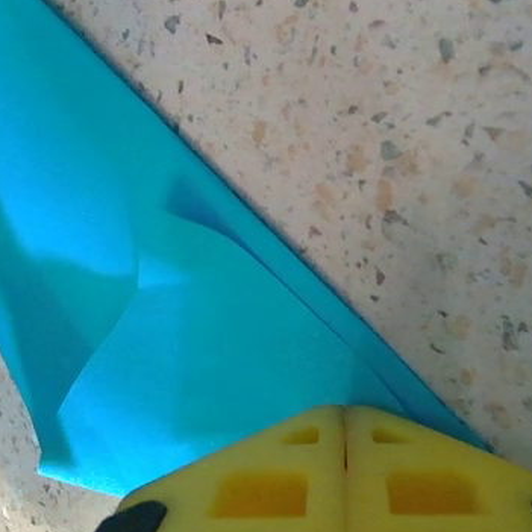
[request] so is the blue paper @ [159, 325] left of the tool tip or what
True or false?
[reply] true
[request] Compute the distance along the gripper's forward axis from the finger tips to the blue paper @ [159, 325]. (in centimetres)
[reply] 3.0 centimetres
